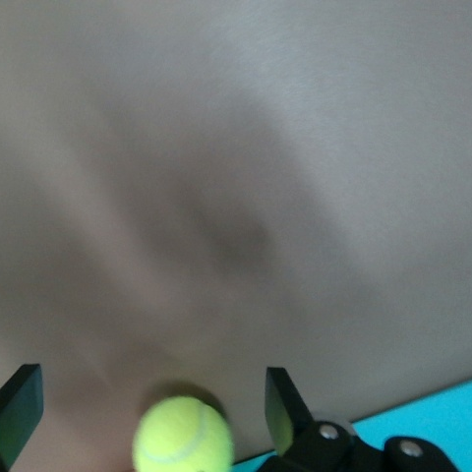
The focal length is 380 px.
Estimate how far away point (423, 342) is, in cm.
24.8
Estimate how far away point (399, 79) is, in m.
0.20
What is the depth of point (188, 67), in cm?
22.0
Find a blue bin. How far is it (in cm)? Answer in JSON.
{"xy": [455, 407], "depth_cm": 25.4}
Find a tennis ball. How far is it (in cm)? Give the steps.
Position in the image: (182, 435)
Opposite edges: (135, 433), (231, 433)
Size in the image = 231 - 135 = 96 px
Real size ≈ 6.7 cm
Depth = focal length × real size / size in the image = 380 × 6.7 / 96 = 26.5 cm
